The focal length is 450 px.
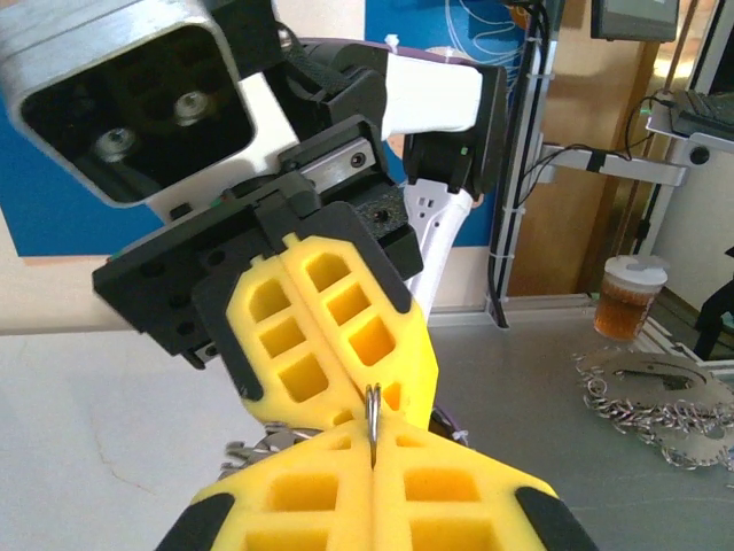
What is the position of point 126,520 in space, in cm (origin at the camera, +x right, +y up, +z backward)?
(-25.1, -25.6, -46.5)

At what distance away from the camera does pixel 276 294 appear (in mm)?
124

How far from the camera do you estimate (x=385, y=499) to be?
0.204ft

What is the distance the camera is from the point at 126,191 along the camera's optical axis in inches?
4.36

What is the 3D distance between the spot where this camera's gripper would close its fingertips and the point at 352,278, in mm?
44

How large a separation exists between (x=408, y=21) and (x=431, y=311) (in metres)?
0.467

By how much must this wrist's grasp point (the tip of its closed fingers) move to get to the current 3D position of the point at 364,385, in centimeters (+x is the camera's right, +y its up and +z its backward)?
(-0.2, 0.8, -1.5)

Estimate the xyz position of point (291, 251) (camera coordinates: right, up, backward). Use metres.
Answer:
(-0.021, 0.006, -0.124)

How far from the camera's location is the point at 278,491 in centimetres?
7.0

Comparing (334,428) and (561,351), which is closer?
(334,428)

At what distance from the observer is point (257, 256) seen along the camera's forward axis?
0.126 m

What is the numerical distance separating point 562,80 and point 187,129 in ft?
2.968

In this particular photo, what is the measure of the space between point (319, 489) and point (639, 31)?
2.236 ft

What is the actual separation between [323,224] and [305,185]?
1.7 centimetres

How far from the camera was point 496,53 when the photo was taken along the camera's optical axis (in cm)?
64.9

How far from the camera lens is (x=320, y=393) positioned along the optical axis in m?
0.109

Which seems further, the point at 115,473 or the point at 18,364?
the point at 18,364

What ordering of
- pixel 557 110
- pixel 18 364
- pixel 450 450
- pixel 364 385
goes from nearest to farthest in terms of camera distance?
pixel 450 450, pixel 364 385, pixel 18 364, pixel 557 110

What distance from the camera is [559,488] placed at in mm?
512

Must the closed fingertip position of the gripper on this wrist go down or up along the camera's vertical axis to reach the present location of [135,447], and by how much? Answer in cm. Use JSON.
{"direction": "down", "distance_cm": 17.5}

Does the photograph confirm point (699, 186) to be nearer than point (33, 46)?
No

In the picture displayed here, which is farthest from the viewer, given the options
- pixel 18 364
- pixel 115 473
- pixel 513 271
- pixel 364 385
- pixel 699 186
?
pixel 699 186

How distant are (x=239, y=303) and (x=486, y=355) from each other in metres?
0.656

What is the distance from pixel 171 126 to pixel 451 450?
0.091 metres

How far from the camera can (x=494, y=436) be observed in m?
0.577

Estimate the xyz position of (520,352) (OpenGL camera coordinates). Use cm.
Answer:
(24.7, -12.6, -72.9)

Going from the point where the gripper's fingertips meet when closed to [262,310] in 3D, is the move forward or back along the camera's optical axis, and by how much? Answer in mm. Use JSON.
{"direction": "forward", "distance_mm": 30}
